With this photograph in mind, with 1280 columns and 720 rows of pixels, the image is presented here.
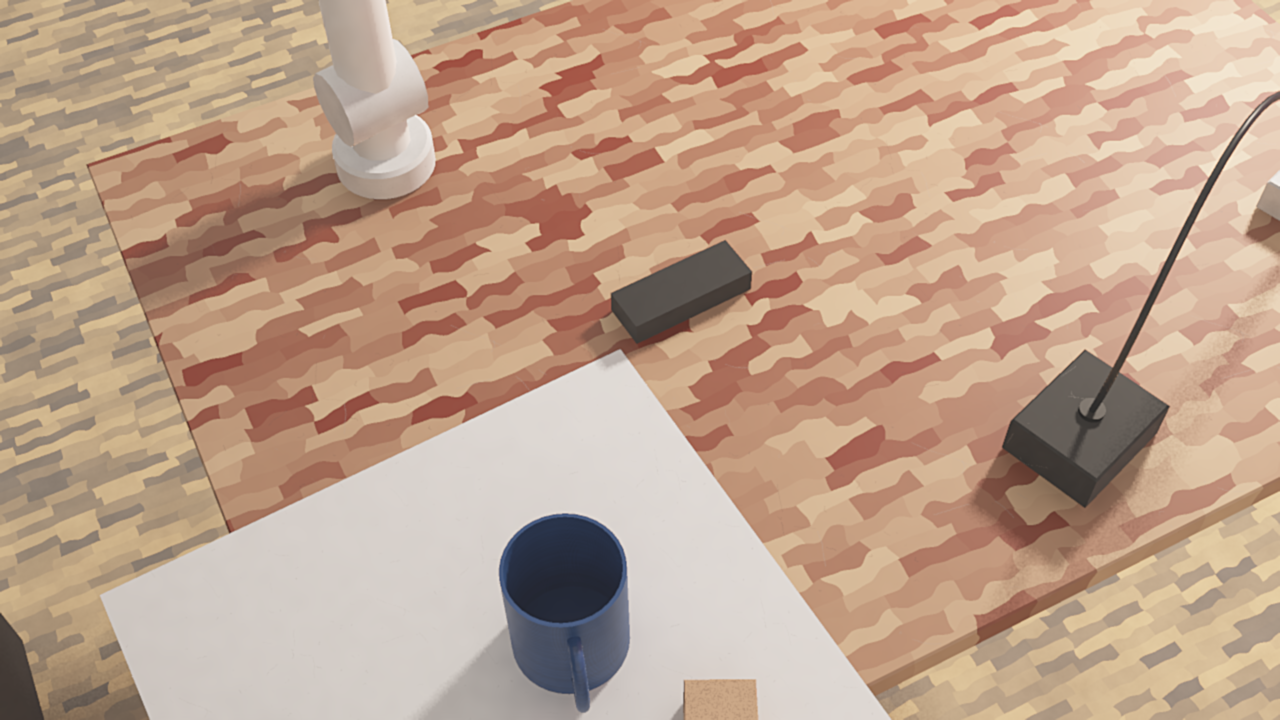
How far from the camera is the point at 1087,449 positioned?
1.154 metres

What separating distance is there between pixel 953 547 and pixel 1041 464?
103mm

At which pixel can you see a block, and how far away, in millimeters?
(681, 291), 1280 millimeters

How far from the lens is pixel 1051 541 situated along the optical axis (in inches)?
45.41

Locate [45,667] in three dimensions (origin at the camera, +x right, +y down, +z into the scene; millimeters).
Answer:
(-785, 406, 1921)

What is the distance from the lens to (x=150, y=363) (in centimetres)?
222.1

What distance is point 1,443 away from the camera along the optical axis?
2136mm

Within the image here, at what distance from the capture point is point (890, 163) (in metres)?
1.405

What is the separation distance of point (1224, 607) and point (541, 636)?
1.278m

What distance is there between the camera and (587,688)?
100.2cm

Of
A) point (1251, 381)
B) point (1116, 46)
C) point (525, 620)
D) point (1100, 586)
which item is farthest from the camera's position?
point (1100, 586)

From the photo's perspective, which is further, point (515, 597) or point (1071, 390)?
point (1071, 390)

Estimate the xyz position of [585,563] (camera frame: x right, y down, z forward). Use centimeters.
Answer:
(-4.1, 15.3, 109.7)

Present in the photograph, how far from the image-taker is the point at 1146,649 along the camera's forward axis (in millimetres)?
1916

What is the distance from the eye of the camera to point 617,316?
129.2 centimetres

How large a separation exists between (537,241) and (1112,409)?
53.0cm

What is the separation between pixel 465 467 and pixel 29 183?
1581mm

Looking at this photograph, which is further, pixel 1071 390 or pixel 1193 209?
pixel 1071 390
